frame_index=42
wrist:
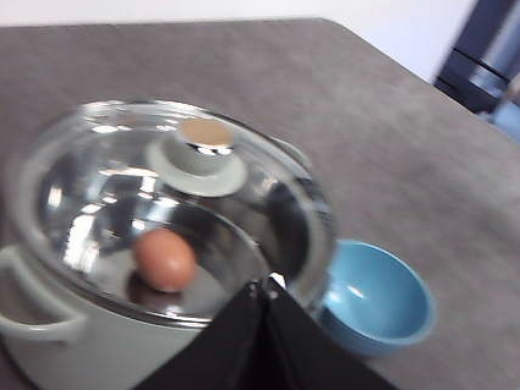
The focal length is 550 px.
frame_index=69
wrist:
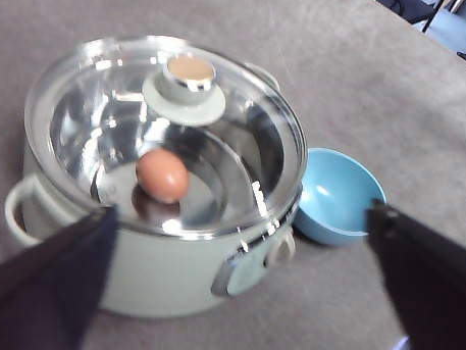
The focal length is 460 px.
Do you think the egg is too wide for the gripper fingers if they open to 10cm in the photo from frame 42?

No

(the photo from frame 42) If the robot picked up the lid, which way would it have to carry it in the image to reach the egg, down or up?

down

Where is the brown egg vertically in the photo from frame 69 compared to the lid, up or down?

down

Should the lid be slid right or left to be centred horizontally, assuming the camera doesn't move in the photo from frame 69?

right

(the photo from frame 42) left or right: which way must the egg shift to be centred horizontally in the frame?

right

